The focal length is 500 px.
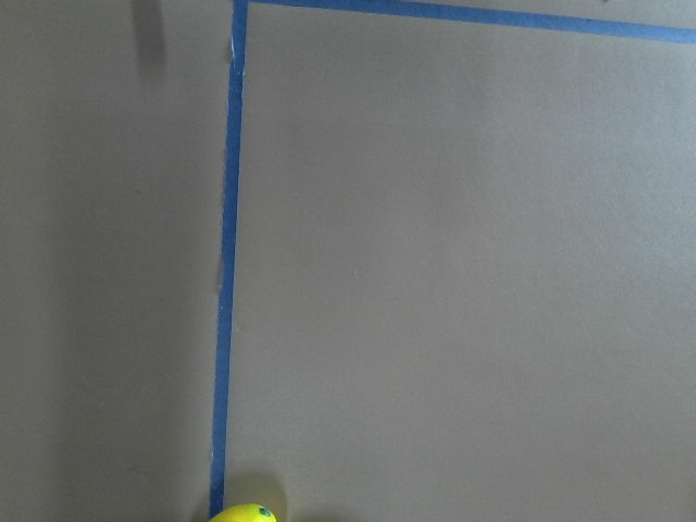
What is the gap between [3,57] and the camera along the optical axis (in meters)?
0.331

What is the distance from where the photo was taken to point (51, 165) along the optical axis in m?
0.337

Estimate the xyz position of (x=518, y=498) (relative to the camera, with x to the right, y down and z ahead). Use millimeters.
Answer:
(125, 177, 372)

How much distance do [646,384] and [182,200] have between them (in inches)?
14.30

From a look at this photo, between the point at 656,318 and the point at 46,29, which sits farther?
the point at 656,318

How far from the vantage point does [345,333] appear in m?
0.356

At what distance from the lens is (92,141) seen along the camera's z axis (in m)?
0.338

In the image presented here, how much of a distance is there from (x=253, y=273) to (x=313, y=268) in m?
0.042

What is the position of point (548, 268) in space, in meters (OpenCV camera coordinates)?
(0.144, 0.006, 0.365)

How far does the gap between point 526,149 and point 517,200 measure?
0.121 ft

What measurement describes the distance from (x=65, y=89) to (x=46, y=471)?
26.1cm

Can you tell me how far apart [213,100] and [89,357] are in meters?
0.195

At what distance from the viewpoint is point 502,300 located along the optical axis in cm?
36.3

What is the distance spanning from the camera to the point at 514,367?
1.203 feet

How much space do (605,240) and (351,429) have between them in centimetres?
22.9

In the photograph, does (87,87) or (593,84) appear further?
(593,84)

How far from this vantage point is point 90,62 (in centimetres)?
33.5

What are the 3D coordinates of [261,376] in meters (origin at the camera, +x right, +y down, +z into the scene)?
(-0.062, 0.083, 0.354)

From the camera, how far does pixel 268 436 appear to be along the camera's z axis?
1.168 ft

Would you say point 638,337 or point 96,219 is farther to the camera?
point 638,337

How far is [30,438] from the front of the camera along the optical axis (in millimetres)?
345
